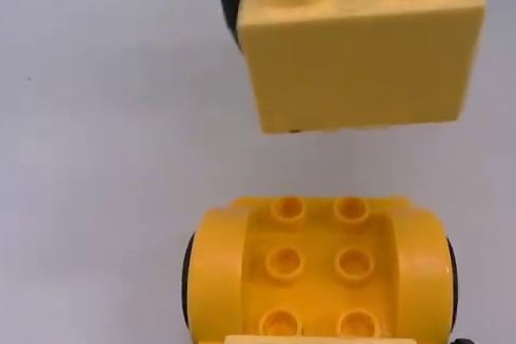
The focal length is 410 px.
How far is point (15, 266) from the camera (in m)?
0.121
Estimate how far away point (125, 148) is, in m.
0.153
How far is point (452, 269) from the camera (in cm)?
8.7
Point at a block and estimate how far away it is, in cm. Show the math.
Location: (353, 44)
Edge pixels: (241, 47), (476, 47)
Size in the image = 476 − 241 = 235 px
Actual size ≈ 3.2 cm
Depth = focal length × actual size ÷ size in the image = 410 × 3.2 ÷ 235 = 5.6 cm
